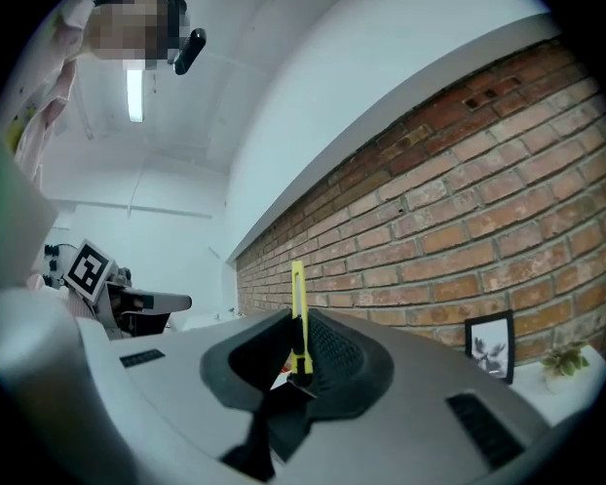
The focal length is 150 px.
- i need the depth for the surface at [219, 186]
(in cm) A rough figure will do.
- 218 cm
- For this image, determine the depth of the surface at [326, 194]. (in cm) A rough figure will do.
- 59 cm
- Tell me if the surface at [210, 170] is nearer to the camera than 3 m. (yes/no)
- yes
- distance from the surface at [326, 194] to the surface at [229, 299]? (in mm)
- 1794 mm
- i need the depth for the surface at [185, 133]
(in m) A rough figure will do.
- 1.50 m
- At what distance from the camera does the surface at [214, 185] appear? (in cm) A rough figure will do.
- 214 cm
